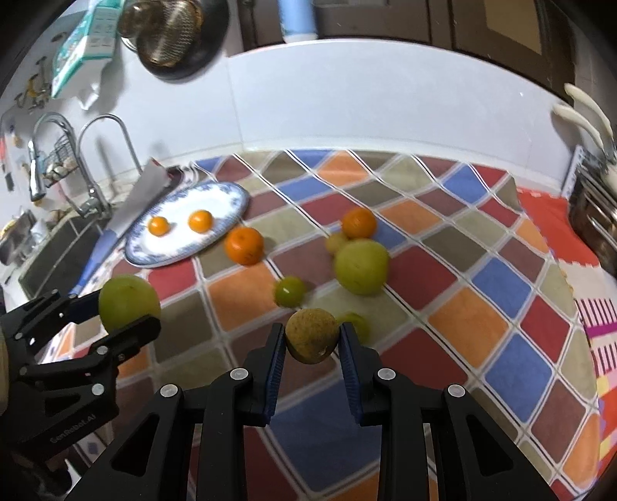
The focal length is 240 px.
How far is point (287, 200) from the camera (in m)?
0.343
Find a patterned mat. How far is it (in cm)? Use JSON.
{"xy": [500, 328], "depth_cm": 16.7}
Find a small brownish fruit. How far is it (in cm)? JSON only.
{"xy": [311, 335], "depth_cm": 11.1}
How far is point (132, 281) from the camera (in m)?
0.127
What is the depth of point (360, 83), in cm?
30.0
